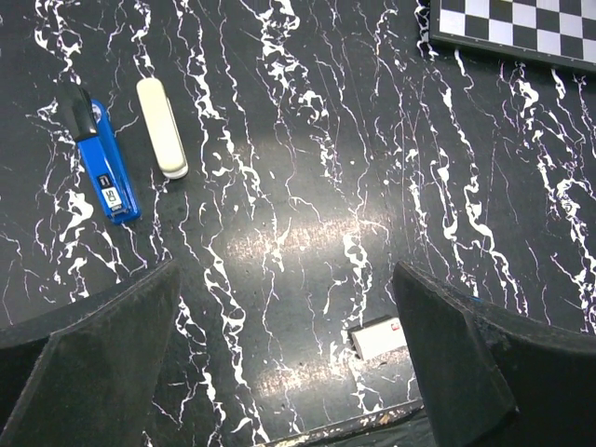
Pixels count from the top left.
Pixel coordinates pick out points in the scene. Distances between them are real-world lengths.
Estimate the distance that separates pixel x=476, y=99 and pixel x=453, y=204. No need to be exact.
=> About 159 mm.
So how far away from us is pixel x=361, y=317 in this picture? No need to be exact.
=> Maybe 423 mm.
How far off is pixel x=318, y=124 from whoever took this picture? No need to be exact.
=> I'd say 463 mm.
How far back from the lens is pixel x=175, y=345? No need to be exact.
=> The camera is 392 mm from pixel x=175, y=345.
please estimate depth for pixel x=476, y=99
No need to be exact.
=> Roughly 499 mm.
